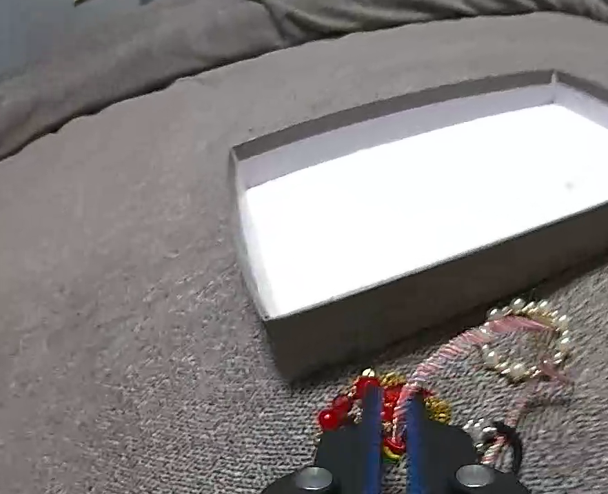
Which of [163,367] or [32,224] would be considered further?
[32,224]

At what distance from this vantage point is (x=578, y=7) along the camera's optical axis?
68.6 centimetres

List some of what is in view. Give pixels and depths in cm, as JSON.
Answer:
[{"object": "blanket", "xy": [51, 387], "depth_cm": 20.9}, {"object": "box", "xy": [464, 277], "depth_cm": 15.2}]

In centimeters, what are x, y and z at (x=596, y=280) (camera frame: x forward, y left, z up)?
(16.1, -13.3, -1.3)

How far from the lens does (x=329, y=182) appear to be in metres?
0.291

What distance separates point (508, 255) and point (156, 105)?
1.970ft

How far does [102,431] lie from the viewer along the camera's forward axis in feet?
0.563

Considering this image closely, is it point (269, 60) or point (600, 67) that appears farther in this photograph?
point (269, 60)

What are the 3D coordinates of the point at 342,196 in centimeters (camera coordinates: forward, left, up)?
(27.3, -2.5, 3.3)

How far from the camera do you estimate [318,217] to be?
10.23 inches

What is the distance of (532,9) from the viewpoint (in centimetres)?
69.5

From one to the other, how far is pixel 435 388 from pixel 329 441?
0.070 meters

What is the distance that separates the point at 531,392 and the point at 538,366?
1.1 cm

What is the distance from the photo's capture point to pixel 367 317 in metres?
0.152

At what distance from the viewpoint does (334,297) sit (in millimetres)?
145

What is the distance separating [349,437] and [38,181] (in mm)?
595

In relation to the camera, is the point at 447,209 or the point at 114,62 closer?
the point at 447,209

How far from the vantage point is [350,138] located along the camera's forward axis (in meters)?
0.313
